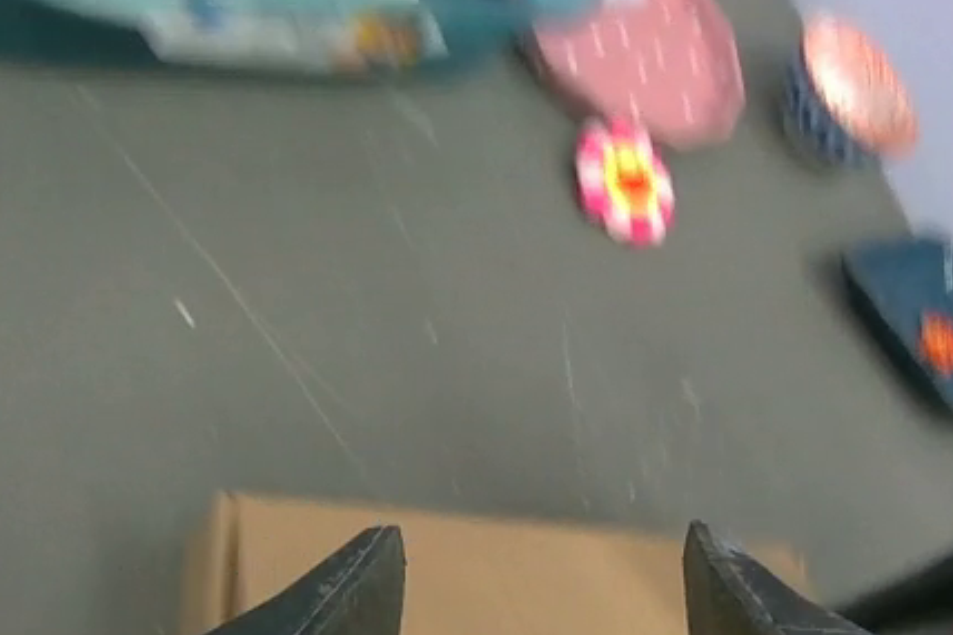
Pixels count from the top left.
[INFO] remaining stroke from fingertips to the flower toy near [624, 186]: 14.2 inches
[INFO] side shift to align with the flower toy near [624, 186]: right by 1.9 inches
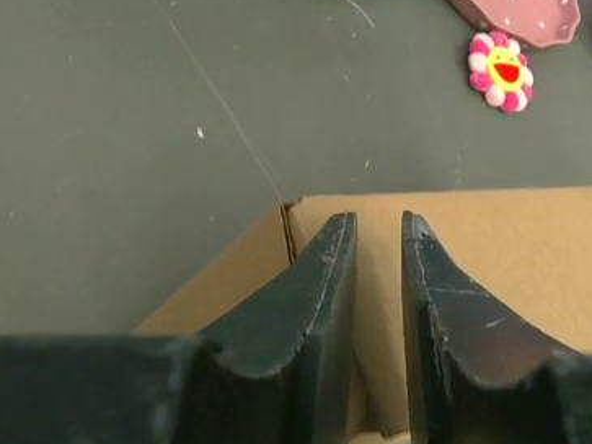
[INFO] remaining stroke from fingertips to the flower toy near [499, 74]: 12.0 inches
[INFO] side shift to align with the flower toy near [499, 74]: right by 4.0 inches
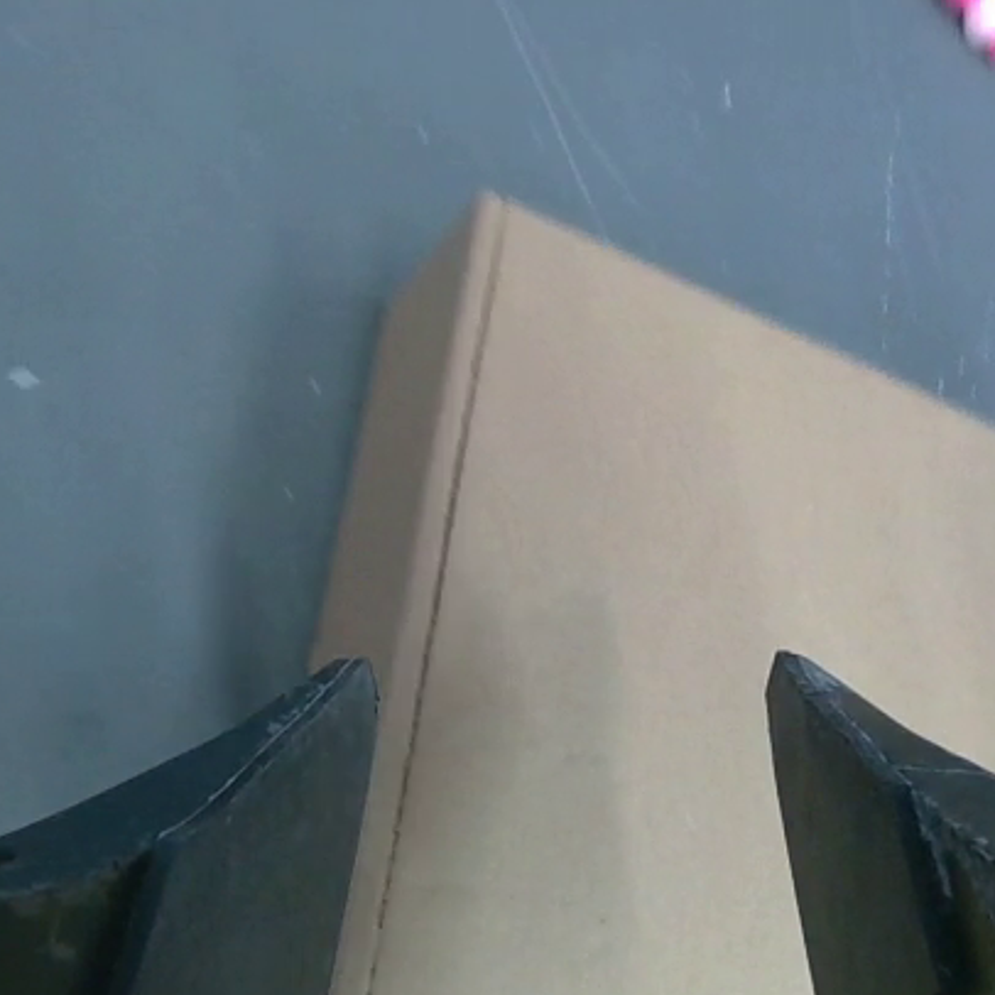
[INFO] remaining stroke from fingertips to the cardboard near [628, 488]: 2.4 inches
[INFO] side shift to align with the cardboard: right by 0.5 inches
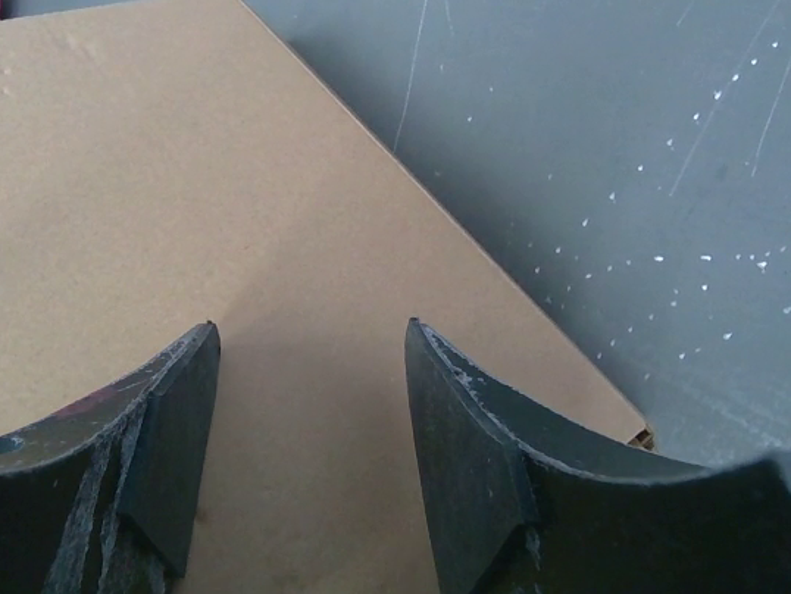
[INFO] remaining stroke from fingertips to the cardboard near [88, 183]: 2.3 inches
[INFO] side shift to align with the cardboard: left by 2.9 inches
